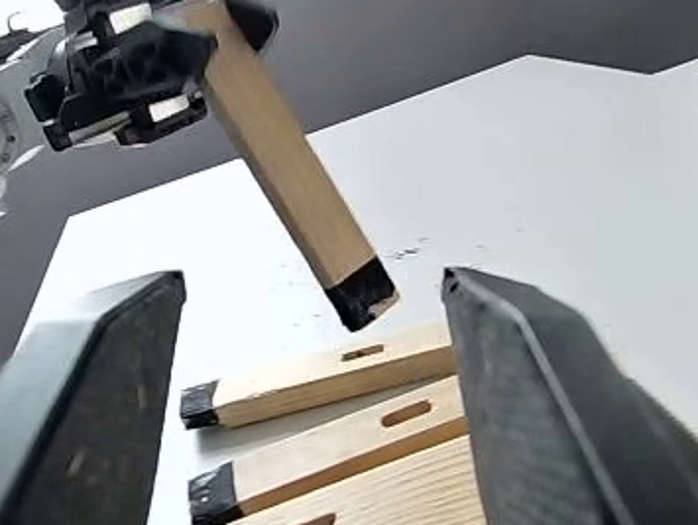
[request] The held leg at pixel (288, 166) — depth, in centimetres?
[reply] approximately 22.4 centimetres
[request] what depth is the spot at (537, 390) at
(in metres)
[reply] approximately 0.070 metres
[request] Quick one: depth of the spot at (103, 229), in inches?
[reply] approximately 31.9 inches
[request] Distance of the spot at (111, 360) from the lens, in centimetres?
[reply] approximately 7.4 centimetres
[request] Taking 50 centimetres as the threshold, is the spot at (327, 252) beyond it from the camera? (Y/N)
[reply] N
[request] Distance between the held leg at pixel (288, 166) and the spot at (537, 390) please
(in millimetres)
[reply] approximately 169 millimetres
